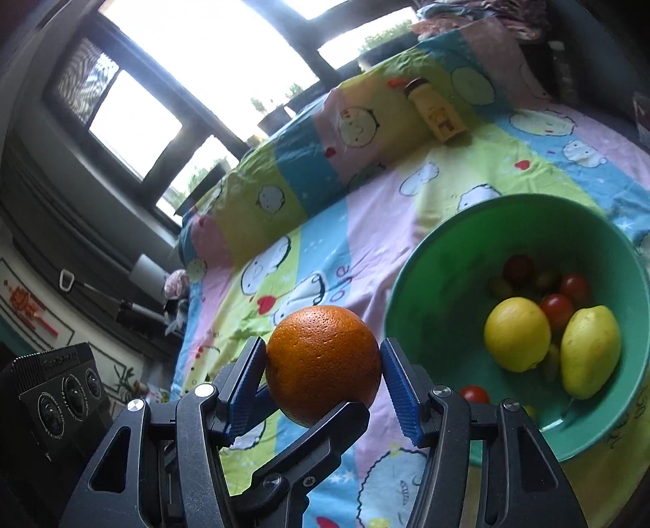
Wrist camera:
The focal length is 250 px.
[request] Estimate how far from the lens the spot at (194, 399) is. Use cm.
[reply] Approximately 6.8 cm.
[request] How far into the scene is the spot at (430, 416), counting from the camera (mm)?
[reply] Its depth is about 67 mm.
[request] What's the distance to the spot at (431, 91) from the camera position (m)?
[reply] Approximately 0.344 m.
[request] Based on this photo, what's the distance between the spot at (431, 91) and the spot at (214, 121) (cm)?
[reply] Estimated: 101.9 cm.
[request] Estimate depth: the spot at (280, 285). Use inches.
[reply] Looks like 18.0 in.
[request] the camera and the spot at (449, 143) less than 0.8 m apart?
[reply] yes
